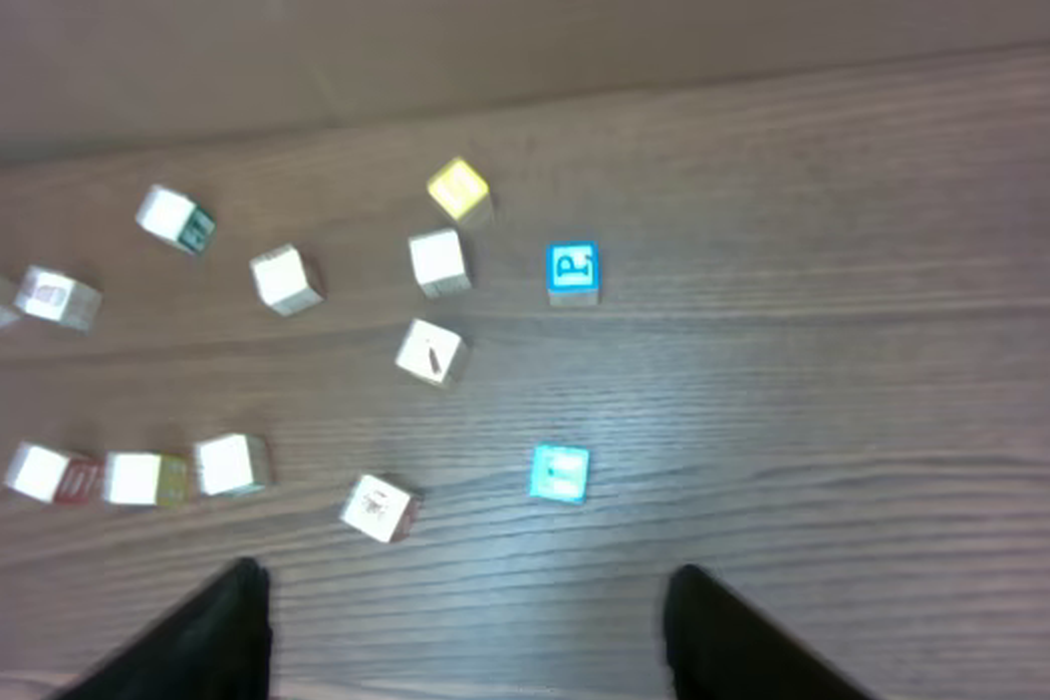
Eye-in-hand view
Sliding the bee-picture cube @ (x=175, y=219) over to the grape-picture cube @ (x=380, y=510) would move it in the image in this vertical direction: down.
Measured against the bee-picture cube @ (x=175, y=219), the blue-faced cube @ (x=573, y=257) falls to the right in the image.
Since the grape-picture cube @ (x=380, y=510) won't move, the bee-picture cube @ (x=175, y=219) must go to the right in the image to meet it.
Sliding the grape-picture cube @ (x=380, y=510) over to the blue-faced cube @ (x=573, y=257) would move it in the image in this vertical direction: up.
